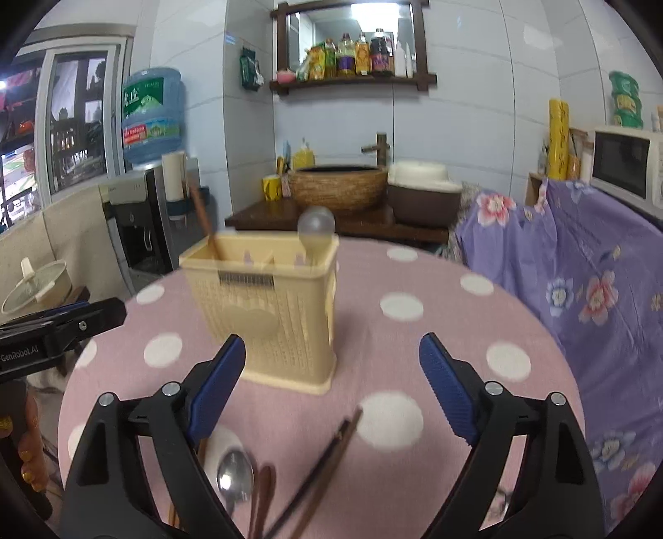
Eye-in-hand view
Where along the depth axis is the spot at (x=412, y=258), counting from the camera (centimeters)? Close to 54.6 centimeters.
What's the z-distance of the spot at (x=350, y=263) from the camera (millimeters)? Somewhere near 532 millimeters.
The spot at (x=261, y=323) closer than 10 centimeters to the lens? No
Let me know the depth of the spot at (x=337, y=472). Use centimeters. Approximately 17.3 centimeters.
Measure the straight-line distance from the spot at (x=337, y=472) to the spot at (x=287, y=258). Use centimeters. approx 21.6 centimeters
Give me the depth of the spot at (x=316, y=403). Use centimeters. I'd estimate 24.6 centimeters.
